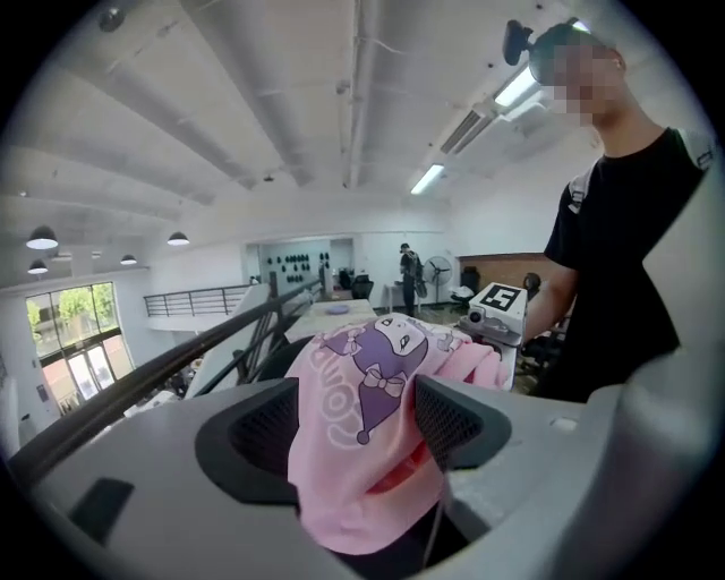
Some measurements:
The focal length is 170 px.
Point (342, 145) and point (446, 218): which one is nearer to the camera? Point (342, 145).
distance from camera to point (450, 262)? 4.43m.
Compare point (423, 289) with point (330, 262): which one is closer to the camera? Point (423, 289).
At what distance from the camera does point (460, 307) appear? 4.02m.
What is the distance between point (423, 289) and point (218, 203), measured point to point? 6.12m.
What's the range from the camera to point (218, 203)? 3.82m.
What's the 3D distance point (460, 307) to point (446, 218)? 2.60m.
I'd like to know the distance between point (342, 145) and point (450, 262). 3.85m.
